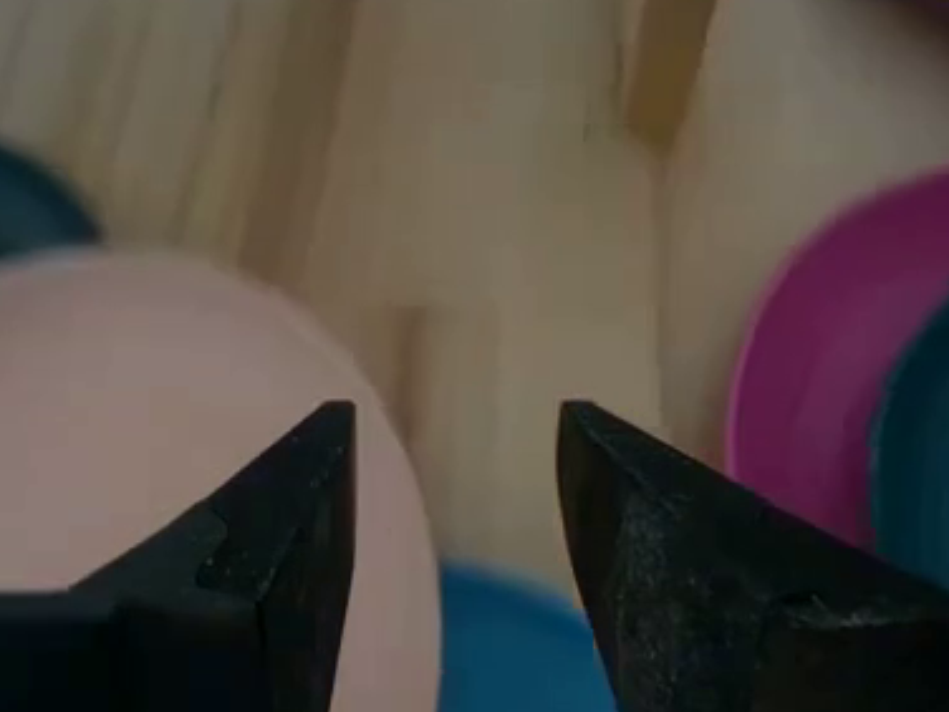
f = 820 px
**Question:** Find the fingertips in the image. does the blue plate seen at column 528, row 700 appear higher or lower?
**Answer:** The blue plate seen at column 528, row 700 is lower in the image.

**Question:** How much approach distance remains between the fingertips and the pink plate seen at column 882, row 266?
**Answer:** Around 13.7 cm to go.

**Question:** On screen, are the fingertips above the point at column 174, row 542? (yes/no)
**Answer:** Yes.

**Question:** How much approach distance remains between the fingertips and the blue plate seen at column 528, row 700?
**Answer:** Around 5.9 cm to go.

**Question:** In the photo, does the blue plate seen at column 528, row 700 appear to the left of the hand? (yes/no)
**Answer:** no

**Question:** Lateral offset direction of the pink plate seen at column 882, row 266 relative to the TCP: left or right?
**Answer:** Right, that's it.

